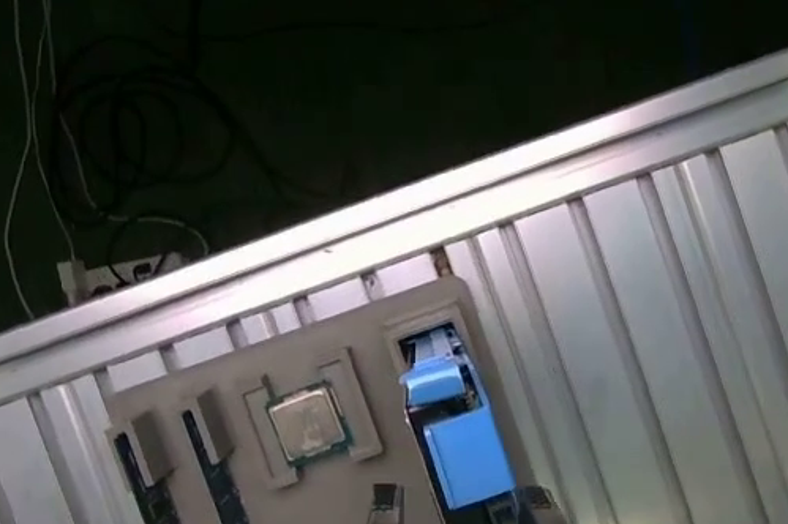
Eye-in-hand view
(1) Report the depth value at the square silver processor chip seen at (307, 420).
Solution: 324 millimeters.
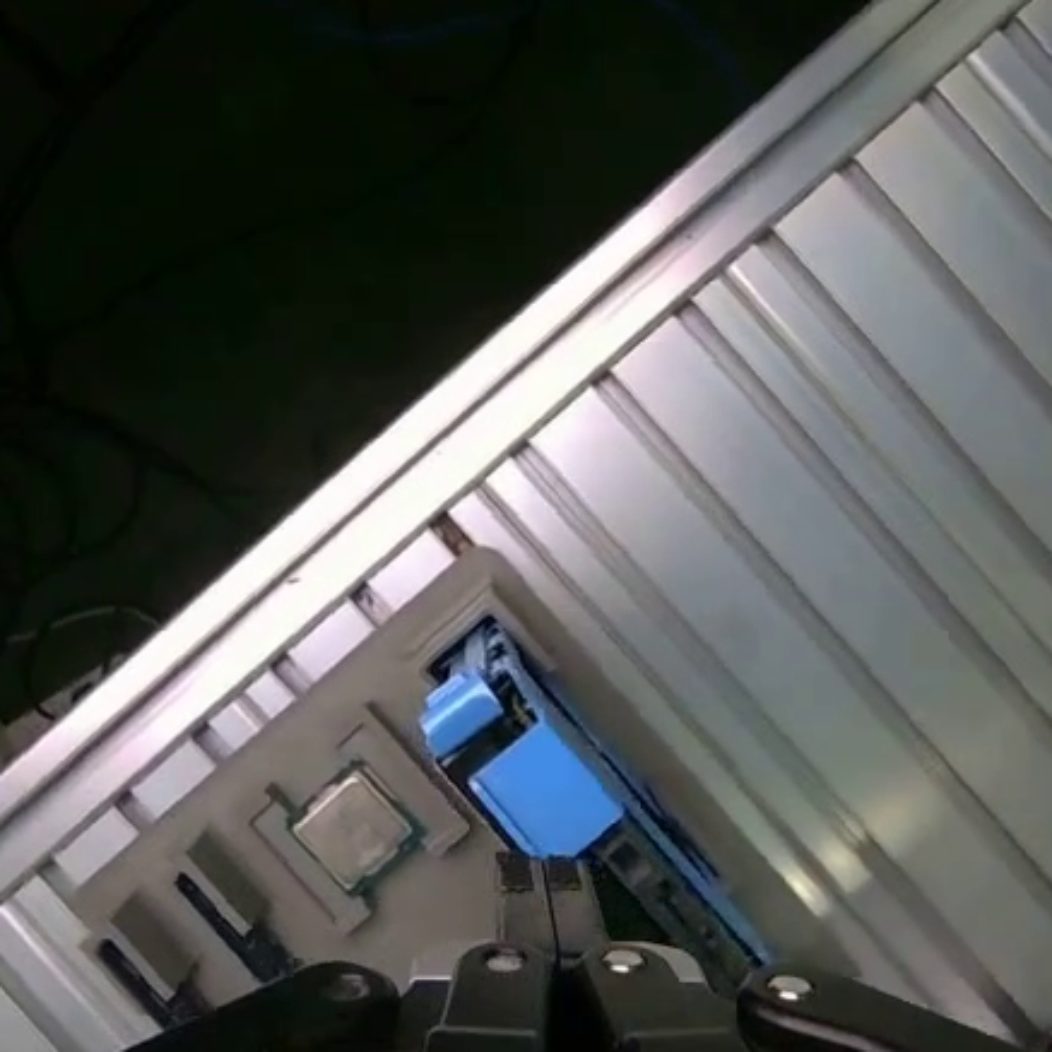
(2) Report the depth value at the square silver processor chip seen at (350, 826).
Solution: 336 millimeters.
